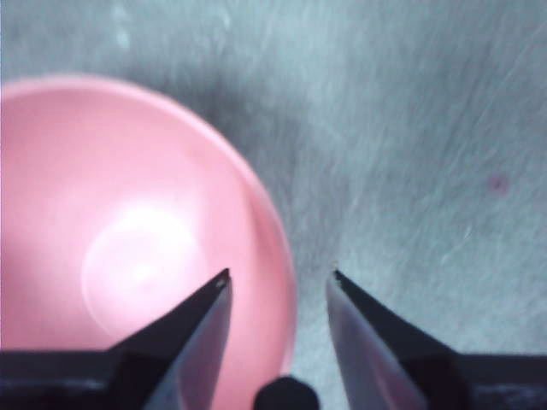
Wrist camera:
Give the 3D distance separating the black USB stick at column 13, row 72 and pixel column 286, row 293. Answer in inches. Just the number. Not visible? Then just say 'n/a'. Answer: n/a
